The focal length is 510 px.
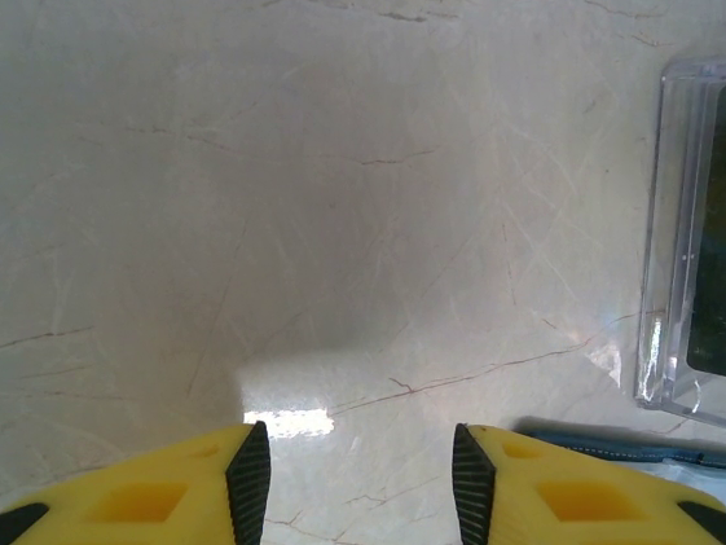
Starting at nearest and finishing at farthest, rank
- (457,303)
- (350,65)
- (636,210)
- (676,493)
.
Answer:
(676,493) → (350,65) → (457,303) → (636,210)

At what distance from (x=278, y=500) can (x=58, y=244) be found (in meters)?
0.069

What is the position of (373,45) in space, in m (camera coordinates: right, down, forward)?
(0.002, -0.042, 0.094)

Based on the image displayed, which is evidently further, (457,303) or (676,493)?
(457,303)

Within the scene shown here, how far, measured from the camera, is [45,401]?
0.083 metres

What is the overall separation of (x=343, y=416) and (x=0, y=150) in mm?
80

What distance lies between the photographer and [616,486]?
67 mm

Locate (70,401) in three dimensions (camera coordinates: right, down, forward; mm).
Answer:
(-49, 22, 84)

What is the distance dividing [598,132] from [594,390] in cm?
7.7

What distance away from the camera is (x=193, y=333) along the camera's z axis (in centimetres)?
9.1

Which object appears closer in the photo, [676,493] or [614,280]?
[676,493]

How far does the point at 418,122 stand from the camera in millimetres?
102

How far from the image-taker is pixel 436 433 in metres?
0.128

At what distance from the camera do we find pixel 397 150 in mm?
102

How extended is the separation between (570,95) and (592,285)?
53mm

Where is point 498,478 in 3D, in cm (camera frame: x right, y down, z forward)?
(1.8, 2.8, 6.9)

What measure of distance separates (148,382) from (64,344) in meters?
0.015

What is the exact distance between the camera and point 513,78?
0.363 ft

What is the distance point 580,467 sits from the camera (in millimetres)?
72

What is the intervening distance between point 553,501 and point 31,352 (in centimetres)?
8.1

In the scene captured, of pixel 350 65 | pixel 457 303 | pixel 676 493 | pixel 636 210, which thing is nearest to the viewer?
pixel 676 493

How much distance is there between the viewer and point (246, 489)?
3.07 inches
